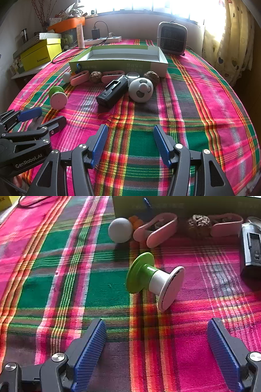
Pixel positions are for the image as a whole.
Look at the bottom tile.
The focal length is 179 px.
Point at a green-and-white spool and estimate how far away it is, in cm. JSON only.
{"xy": [154, 278], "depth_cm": 12.0}
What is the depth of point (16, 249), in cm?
18.4
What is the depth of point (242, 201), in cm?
19.2
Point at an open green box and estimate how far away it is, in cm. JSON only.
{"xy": [194, 201], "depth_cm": 19.2}
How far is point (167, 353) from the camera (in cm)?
11.0
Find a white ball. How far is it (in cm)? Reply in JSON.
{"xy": [120, 230], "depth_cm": 17.2}
